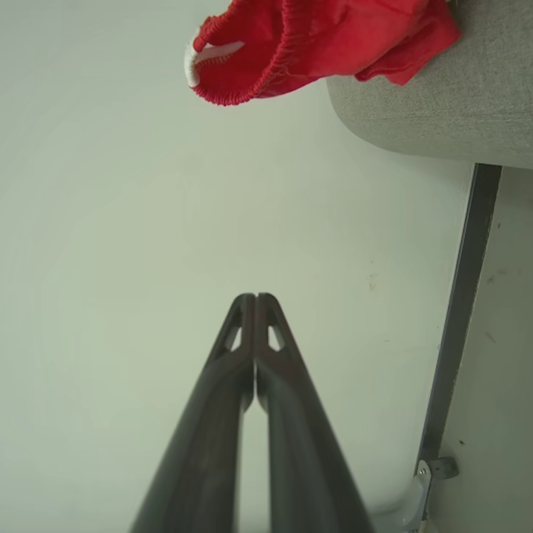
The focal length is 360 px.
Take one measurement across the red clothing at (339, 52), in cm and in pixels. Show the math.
Real size ≈ 13.2 cm
Opposite edges: (189, 52), (440, 52)
Size in pixels = 440 - 189 = 251 px
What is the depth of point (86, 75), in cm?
45.0
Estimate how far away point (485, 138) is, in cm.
21.8
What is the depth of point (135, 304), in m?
0.604
